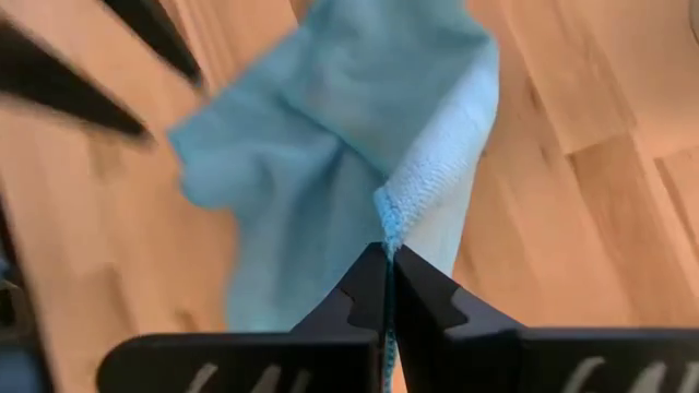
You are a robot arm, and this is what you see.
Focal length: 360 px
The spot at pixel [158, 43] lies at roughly twelve centimetres from the camera.
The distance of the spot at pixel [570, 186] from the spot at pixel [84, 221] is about thirty-nine centimetres.
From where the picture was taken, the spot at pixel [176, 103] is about twenty-nine centimetres away.
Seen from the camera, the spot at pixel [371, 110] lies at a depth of twenty-five centimetres.
